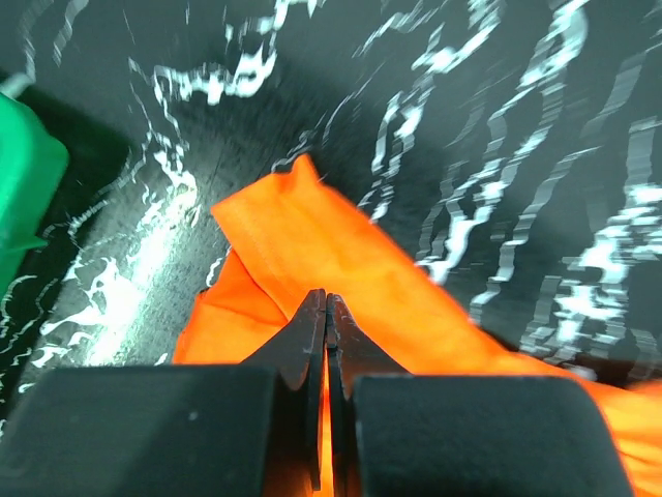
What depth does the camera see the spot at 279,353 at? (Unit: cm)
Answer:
It's 8.7 centimeters away.
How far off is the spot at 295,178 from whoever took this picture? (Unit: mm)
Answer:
The depth is 224 millimeters.
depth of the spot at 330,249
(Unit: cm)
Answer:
Roughly 22.1 centimeters from the viewpoint.
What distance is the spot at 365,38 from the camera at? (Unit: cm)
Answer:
That's 22.2 centimeters.
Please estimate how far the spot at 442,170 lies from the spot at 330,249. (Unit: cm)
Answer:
Straight line: 8.3 centimeters.
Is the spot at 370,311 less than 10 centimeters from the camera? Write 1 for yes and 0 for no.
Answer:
0
